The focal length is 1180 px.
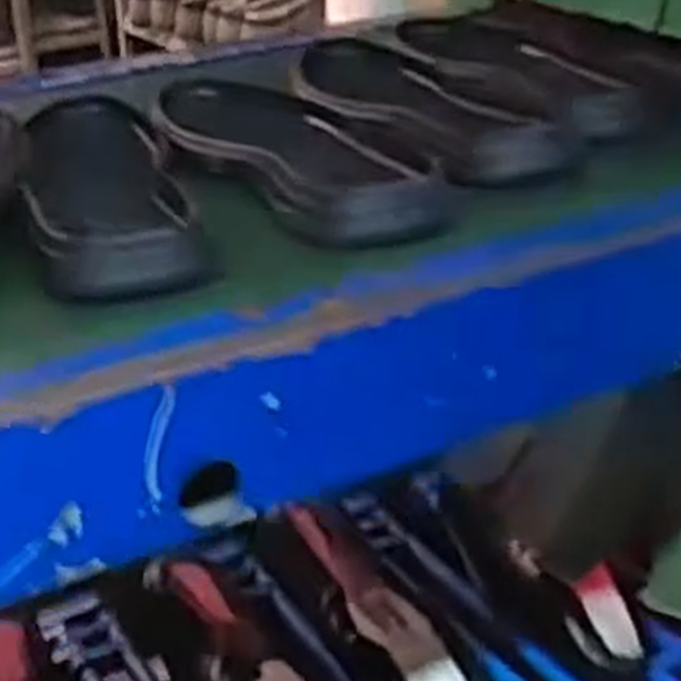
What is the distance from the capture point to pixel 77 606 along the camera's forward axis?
100.4 cm

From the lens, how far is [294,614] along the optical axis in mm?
1027

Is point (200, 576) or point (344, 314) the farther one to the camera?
point (200, 576)

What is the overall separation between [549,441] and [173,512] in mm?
612

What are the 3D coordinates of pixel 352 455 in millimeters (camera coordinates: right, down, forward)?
(5, 49, 501)

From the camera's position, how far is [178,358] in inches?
17.40

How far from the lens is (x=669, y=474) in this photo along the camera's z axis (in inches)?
37.42

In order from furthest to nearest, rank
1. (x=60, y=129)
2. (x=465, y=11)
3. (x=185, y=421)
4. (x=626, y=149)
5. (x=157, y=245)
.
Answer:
(x=465, y=11) → (x=60, y=129) → (x=626, y=149) → (x=157, y=245) → (x=185, y=421)

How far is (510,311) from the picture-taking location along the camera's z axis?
1.711ft

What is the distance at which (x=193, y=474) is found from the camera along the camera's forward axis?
45.7 cm

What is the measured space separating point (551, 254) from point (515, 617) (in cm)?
63.2

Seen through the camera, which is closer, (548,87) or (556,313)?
(556,313)

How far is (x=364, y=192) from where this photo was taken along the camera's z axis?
0.578m

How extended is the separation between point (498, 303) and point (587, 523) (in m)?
0.512

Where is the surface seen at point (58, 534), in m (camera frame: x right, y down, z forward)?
(-0.106, 0.073, 0.432)

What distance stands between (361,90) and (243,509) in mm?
386

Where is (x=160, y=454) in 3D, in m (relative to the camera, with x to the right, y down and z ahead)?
(-0.069, 0.044, 0.445)

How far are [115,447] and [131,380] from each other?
2.6 centimetres

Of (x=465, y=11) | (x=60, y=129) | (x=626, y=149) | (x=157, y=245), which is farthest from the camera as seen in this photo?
(x=465, y=11)

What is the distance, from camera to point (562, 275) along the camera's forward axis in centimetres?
53.3

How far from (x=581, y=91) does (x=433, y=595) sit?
1.625 ft

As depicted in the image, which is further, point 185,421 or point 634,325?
point 634,325

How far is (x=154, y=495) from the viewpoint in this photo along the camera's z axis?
0.448 meters
